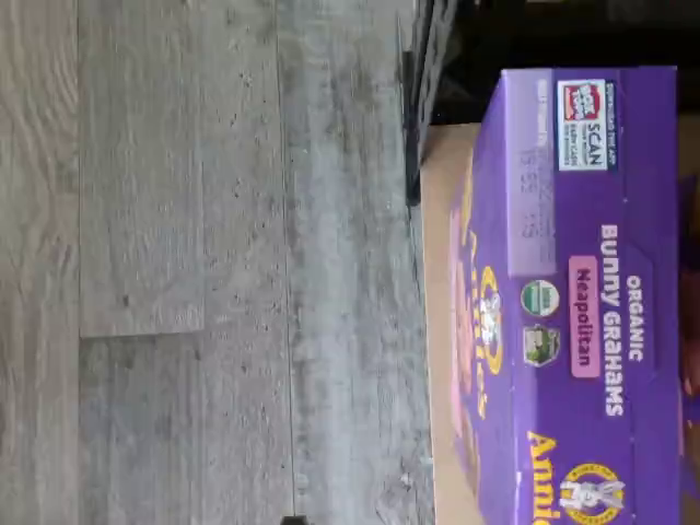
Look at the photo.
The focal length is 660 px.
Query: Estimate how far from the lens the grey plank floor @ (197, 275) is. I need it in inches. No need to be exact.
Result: 18 inches
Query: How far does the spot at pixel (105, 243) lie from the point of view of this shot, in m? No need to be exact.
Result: 0.46 meters
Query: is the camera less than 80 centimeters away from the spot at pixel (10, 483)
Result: yes
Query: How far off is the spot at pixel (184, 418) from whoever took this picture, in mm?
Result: 446 millimeters
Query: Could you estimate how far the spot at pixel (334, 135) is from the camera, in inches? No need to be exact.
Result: 18 inches
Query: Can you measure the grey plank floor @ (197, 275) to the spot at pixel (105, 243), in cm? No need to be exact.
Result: 7 centimeters
